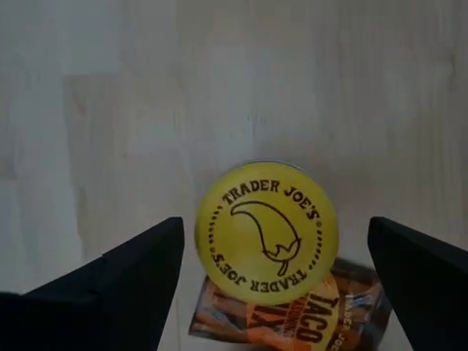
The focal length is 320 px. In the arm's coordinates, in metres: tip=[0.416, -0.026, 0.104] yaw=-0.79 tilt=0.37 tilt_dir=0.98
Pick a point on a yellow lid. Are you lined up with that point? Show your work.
Yellow lid: at (266, 218)
Going straight down, the gripper lands at: (277, 230)
Error right in the picture ≈ -0.004 m
Error up in the picture ≈ 0.005 m
Picture right, in the arm's axes = (cos(yaw), sin(yaw)) = (cos(-0.79), sin(-0.79)) = (0.704, -0.710)
Picture up, in the arm's axes = (-sin(yaw), cos(yaw)) = (0.710, 0.704)
Move = error right × picture right + error up × picture up = -0.004 × (0.704, -0.710) + 0.005 × (0.710, 0.704) = (0.001, 0.006) m
New position = tip + move = (0.416, -0.026) + (0.001, 0.006) = (0.417, -0.020) m
Distance to move = √(0.001² + 0.006²) = 0.006 m
Lined up (within 0.02 m)? 0.006 < 0.02, so yes
